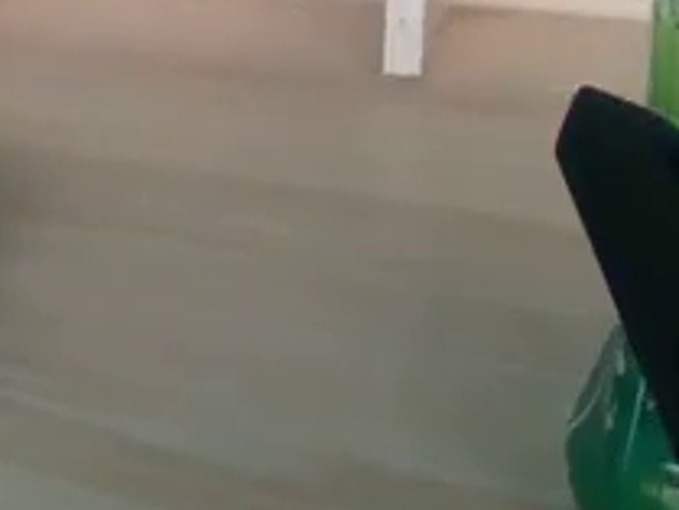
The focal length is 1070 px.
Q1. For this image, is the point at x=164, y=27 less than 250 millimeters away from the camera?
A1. Nope

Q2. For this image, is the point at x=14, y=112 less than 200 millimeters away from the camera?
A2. Nope

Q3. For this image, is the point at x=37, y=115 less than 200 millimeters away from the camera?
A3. Nope

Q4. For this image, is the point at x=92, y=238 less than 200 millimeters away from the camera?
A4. Nope

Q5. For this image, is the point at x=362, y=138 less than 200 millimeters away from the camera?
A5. Nope

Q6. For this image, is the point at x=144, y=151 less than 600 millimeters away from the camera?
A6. Yep

